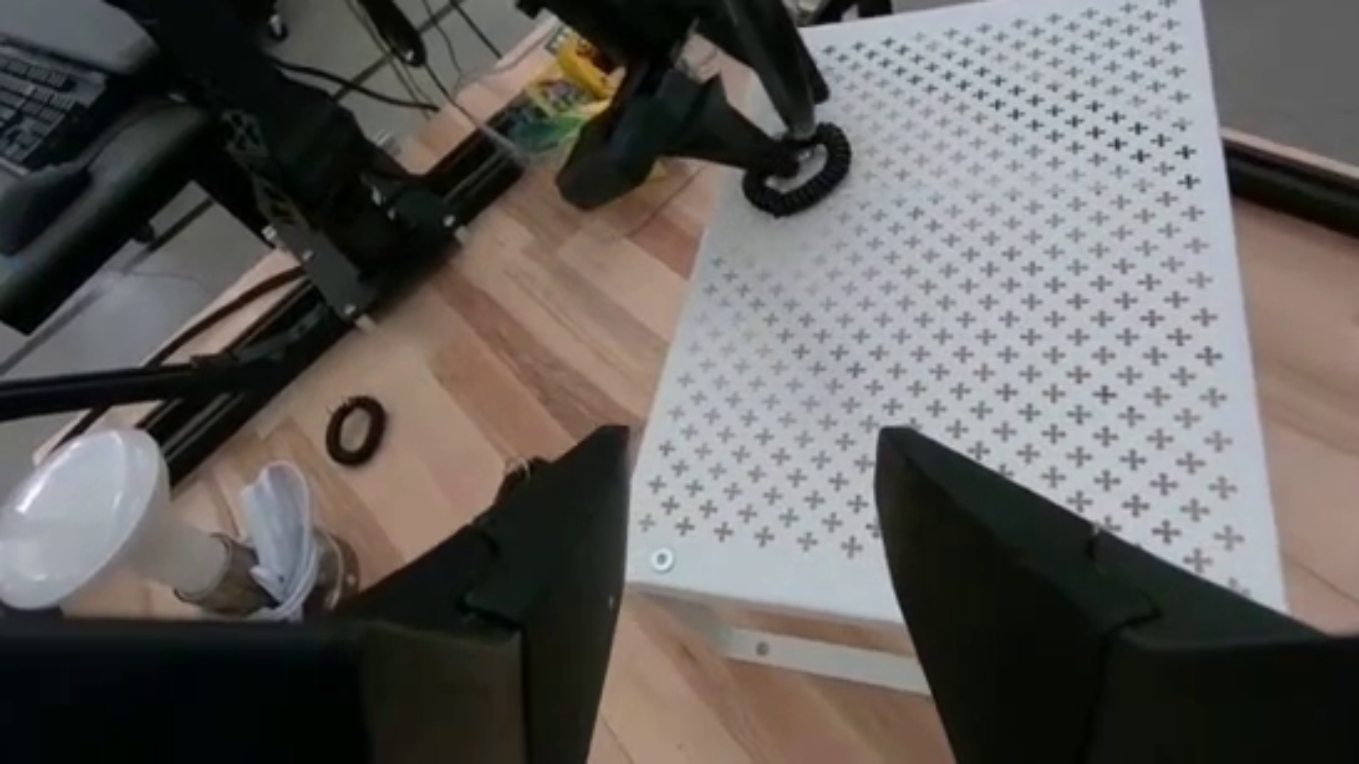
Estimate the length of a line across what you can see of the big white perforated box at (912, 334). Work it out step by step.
Physical size: about 21.9 cm
Endpoints: (666, 369), (1241, 289)
Apparent size = sqrt((1241 - 666)^2 + (369 - 289)^2) = 581 px
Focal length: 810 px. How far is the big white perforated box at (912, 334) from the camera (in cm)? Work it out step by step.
Distance = focal length * physical size / apparent size = 810 * 21.9 / 581 = 30.5 cm
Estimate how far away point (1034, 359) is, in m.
0.299
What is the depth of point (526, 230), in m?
0.673
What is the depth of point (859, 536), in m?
0.284
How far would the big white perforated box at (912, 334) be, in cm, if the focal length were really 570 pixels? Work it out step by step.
Distance = focal length * physical size / apparent size = 570 * 21.9 / 581 = 21.5 cm
